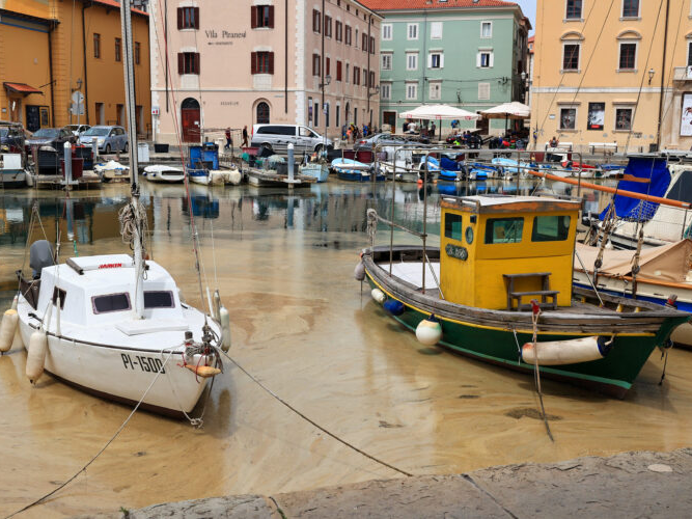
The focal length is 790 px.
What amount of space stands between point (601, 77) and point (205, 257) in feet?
115

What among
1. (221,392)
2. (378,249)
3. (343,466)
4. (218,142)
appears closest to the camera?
(343,466)

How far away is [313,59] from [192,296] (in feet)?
120

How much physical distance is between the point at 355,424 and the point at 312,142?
114 feet

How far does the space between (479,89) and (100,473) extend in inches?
2457

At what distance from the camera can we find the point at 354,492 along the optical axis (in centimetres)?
635

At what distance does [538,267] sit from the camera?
11.2 metres

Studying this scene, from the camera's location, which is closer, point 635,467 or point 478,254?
point 635,467

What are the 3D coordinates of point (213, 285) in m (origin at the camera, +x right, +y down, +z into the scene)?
(-2.69, 0.54, 15.92)

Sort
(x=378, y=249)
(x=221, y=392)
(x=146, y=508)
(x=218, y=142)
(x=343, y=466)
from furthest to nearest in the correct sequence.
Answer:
(x=218, y=142) → (x=378, y=249) → (x=221, y=392) → (x=343, y=466) → (x=146, y=508)

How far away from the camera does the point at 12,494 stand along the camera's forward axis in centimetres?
769

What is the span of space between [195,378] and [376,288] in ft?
20.1

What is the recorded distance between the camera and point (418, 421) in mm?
9660

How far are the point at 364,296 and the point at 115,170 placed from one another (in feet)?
72.7

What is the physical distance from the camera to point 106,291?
10359mm

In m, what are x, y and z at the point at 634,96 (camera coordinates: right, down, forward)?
(16.96, -9.61, 46.50)

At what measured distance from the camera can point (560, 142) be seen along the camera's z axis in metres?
47.7

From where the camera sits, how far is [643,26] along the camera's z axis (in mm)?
45343

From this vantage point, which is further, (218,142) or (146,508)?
(218,142)

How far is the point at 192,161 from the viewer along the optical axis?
121 ft

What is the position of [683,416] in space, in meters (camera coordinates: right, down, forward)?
(4.23, 1.97, 9.93)

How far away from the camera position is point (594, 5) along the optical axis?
45434mm

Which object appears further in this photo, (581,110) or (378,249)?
(581,110)
